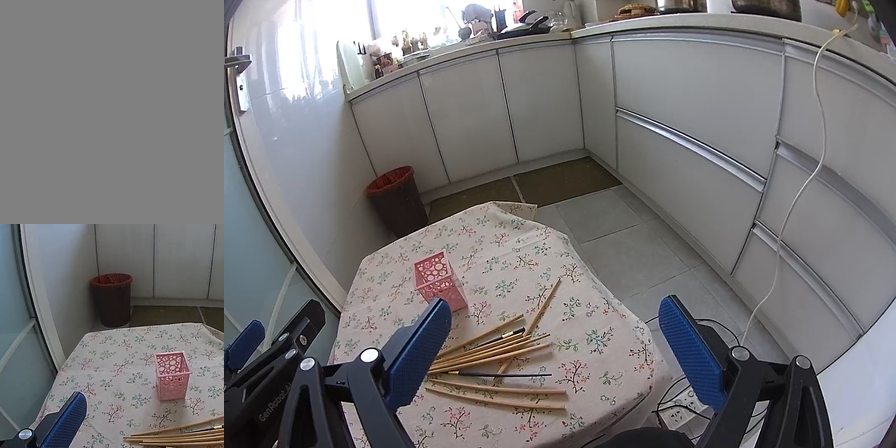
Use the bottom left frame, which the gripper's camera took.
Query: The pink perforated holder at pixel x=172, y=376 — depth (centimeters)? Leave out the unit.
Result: 39.9
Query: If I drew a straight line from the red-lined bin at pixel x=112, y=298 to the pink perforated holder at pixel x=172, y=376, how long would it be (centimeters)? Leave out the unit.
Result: 82.3
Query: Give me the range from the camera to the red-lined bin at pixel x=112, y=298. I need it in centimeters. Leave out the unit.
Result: 115.1
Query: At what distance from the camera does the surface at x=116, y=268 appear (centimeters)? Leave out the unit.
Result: 132.5
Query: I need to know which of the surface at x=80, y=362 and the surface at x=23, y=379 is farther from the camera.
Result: surface at x=80, y=362
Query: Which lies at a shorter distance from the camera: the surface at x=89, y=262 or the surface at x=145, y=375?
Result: surface at x=145, y=375
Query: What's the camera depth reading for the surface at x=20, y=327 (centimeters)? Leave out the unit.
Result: 47.2
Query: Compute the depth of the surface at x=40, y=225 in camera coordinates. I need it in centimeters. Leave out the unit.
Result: 62.7
